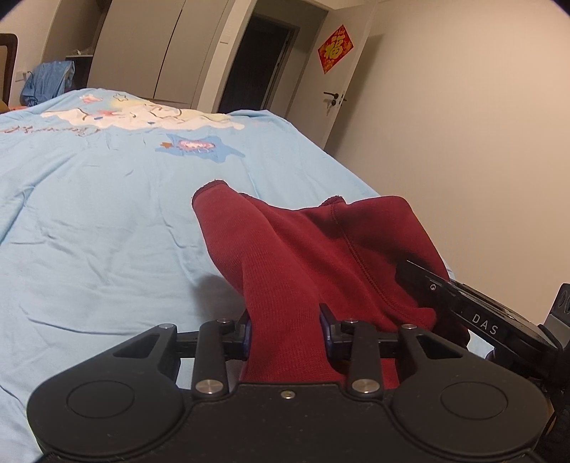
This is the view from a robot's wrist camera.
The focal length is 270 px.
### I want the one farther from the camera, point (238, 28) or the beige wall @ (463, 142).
Point (238, 28), by depth.

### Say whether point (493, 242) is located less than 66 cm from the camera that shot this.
No

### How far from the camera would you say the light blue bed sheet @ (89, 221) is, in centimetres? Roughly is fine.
Estimated at 30 cm.

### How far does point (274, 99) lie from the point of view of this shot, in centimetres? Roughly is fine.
About 367 cm.

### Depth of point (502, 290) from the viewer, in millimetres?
Around 1102 mm.

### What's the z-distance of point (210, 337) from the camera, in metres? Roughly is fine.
I'd estimate 0.09 m.

